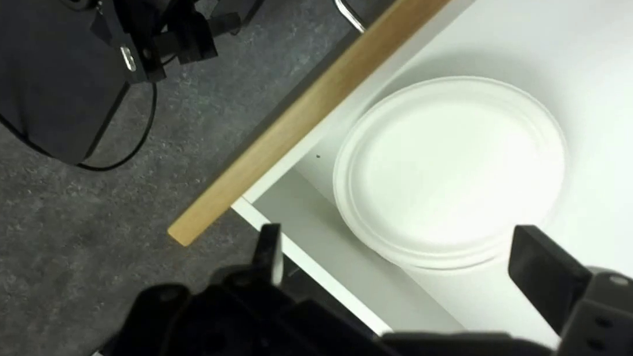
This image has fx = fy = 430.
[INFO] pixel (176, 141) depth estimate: 4.0 feet
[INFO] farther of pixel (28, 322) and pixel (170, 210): Pixel (28, 322)
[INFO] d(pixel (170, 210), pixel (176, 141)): 0.8 feet
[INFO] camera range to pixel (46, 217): 4.5 feet
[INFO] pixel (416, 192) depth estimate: 1.2 feet
